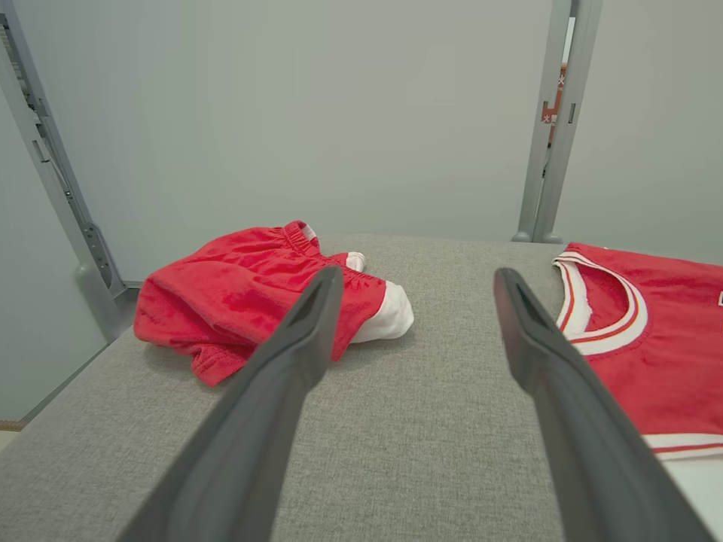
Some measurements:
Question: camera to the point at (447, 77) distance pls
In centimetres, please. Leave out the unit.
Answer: 61.9

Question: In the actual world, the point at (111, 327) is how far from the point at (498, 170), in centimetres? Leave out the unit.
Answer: 79.4

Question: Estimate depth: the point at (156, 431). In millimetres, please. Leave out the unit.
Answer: 249

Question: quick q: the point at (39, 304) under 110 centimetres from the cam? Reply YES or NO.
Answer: YES

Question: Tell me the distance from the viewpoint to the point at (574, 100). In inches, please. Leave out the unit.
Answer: 23.5

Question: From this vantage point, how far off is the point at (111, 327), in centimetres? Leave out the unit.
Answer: 73.6

